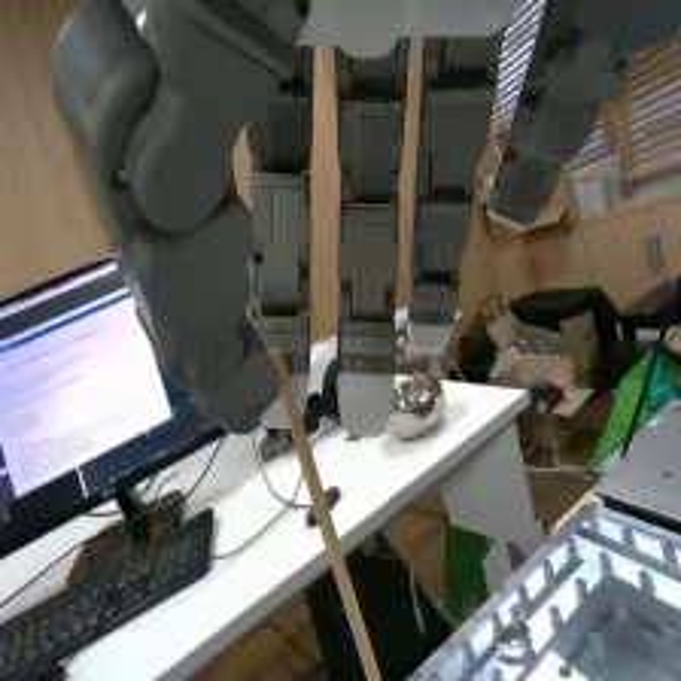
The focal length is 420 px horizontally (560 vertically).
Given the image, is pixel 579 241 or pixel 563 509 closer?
pixel 563 509

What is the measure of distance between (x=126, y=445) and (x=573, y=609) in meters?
0.761

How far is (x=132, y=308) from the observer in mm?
803

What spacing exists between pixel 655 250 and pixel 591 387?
2.498 ft

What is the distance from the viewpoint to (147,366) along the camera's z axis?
2.625ft

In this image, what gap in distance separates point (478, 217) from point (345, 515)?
2.999m

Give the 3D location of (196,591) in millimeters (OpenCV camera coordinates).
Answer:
(-203, 259, 564)

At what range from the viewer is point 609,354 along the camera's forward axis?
1973 millimetres

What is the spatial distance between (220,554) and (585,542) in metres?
0.503

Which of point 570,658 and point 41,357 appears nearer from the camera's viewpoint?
point 570,658

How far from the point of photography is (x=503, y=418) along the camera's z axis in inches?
26.05

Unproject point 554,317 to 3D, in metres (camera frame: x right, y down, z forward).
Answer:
(1.109, -0.086, 2.194)

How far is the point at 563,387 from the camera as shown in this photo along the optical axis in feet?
6.359

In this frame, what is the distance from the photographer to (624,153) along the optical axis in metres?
2.428

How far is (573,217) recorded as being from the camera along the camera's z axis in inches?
102.83

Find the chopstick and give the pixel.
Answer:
(338, 570)

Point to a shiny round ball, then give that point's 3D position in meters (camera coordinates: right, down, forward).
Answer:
(418,405), at (0.123, 0.085, 0.702)

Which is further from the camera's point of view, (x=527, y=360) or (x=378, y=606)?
(x=527, y=360)

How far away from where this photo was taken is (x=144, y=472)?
78.2cm
